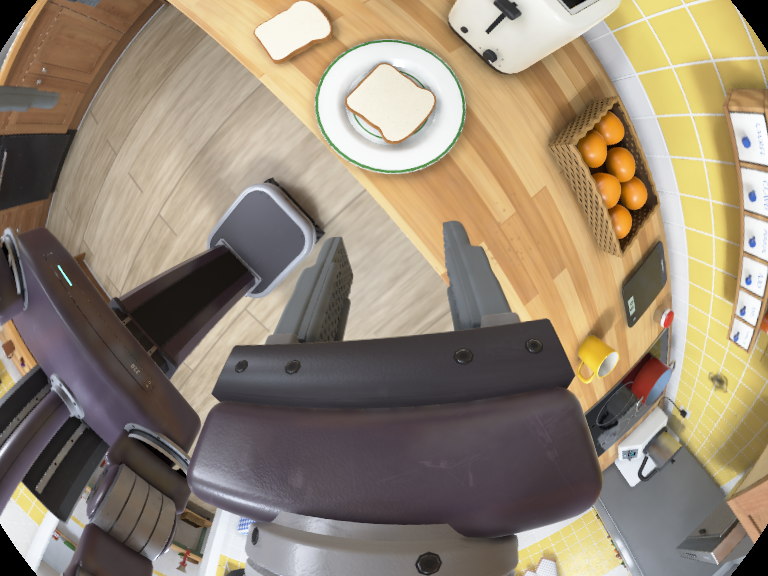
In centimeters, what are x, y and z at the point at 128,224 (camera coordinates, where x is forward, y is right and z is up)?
(114.9, -162.3, 40.3)

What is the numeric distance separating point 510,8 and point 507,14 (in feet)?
0.04

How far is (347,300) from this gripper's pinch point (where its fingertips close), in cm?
4.0

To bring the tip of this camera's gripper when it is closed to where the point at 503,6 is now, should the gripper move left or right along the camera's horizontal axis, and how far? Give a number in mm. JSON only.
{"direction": "right", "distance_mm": 133}

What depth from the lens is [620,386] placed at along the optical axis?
648 millimetres

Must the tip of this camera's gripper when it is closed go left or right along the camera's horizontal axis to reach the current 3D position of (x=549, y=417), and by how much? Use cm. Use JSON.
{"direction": "right", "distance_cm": 2.6}

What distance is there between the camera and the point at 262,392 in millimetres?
61

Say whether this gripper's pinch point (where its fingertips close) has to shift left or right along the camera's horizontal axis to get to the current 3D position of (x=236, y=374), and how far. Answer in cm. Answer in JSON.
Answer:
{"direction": "left", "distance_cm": 4.8}

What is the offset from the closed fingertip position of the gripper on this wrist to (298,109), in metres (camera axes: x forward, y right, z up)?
(0.191, -0.139, 0.254)

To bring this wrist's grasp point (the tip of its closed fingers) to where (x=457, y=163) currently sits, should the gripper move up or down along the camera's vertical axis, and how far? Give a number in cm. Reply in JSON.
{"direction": "up", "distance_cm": 17.7}

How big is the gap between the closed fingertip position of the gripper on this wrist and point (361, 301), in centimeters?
130.9

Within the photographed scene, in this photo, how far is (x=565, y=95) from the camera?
34.6 cm

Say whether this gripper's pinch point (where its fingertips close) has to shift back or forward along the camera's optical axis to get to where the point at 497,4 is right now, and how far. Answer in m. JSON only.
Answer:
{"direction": "forward", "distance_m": 0.020}

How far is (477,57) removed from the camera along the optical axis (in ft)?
1.06

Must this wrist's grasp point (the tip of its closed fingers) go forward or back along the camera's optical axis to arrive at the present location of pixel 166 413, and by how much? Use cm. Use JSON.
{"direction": "forward", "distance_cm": 9.0}

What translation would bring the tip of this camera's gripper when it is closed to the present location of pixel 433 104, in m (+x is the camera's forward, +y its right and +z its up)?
(0.188, 0.068, 0.255)

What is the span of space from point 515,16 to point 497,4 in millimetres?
26

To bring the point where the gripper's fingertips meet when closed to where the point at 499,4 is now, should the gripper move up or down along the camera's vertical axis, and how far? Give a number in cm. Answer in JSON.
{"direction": "up", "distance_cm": 31.0}

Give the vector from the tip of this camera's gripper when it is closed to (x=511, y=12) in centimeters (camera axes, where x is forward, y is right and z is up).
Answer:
(2.1, 14.3, 30.1)
